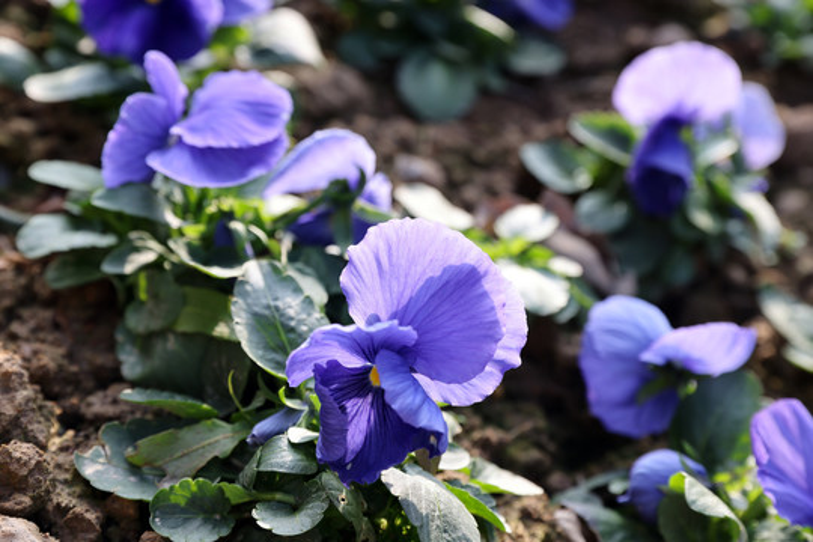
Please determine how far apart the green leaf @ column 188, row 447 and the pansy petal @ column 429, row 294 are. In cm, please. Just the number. 7.8
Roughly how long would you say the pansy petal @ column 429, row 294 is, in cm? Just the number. 3.8
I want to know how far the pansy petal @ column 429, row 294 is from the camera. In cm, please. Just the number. 34.2
